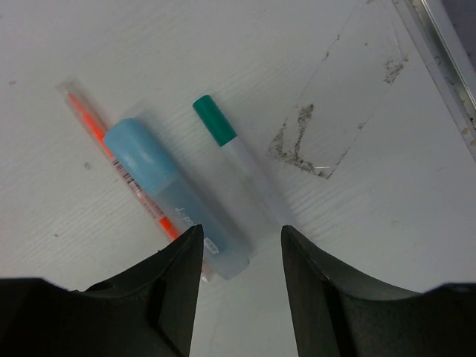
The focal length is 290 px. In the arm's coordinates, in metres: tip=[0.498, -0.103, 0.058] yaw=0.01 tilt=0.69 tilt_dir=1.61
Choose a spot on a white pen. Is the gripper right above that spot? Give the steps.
White pen: at (251, 175)
Spot straight below the gripper: (243, 199)
Error right in the picture ≈ 0.006 m
Error up in the picture ≈ 0.016 m
Picture right, in the arm's axes = (cos(yaw), sin(yaw)) = (cos(0.01), sin(0.01)) = (1.000, 0.010)
Picture up, in the arm's axes = (-sin(yaw), cos(yaw)) = (-0.010, 1.000)
Move = error right × picture right + error up × picture up = 0.006 × (1.000, 0.010) + 0.016 × (-0.010, 1.000) = (0.006, 0.016) m
Target = tip + move = (0.498, -0.103) + (0.006, 0.016) = (0.504, -0.087) m
Length of the move = √(0.006² + 0.016²) = 0.017 m
Lined up (within 0.02 m)? 0.017 < 0.02, so yes
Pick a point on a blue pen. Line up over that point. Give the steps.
Blue pen: at (129, 140)
Spot straight below the gripper: (243, 199)
Error right in the picture ≈ -0.064 m
Error up in the picture ≈ 0.038 m
Picture right, in the arm's axes = (cos(yaw), sin(yaw)) = (cos(0.01), sin(0.01)) = (1.000, 0.010)
Picture up, in the arm's axes = (-sin(yaw), cos(yaw)) = (-0.010, 1.000)
Move = error right × picture right + error up × picture up = -0.064 × (1.000, 0.010) + 0.038 × (-0.010, 1.000) = (-0.064, 0.037) m
Target = tip + move = (0.498, -0.103) + (-0.064, 0.037) = (0.434, -0.066) m
Length of the move = √((-0.064)² + 0.037²) = 0.074 m
Lined up before moving (within 0.02 m)? 0.074 ≥ 0.02, so no
